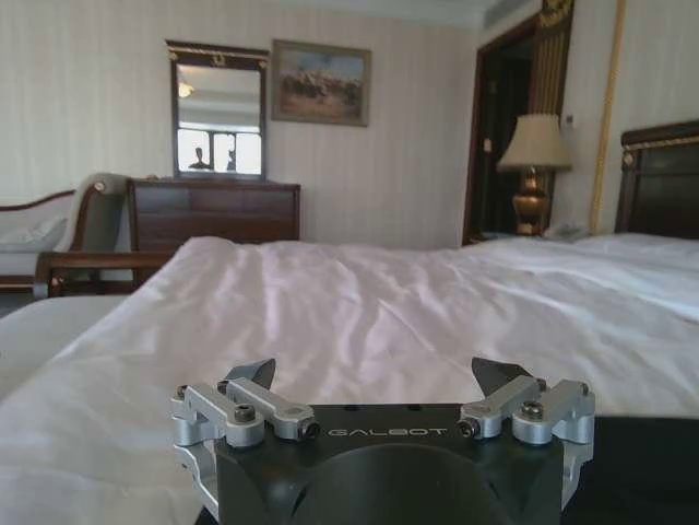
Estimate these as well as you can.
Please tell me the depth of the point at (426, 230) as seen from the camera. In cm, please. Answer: 391.1 centimetres.
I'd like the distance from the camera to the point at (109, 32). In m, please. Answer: 3.076 metres.
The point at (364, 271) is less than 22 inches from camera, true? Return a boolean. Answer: False
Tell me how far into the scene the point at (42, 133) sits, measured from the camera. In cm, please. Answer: 307.9 centimetres.
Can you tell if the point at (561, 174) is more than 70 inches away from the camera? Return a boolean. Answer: True
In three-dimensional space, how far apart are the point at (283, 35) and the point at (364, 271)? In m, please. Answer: 2.915 metres.
